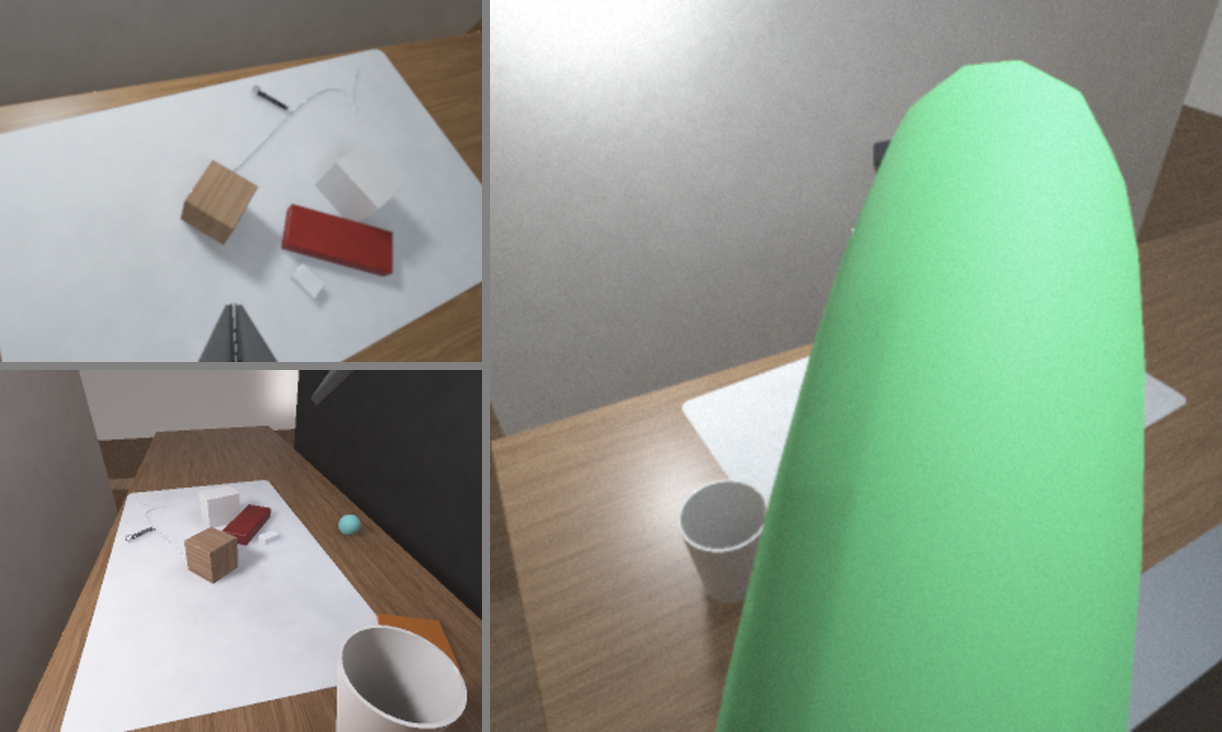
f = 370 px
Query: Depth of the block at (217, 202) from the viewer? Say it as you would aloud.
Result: Sixteen inches
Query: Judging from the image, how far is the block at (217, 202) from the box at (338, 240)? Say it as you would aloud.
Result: Six inches
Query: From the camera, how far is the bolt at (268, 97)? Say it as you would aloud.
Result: Twenty-two inches
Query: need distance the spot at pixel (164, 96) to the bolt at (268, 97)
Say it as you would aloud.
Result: Six inches
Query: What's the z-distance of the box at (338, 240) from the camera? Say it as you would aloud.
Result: Eighteen inches
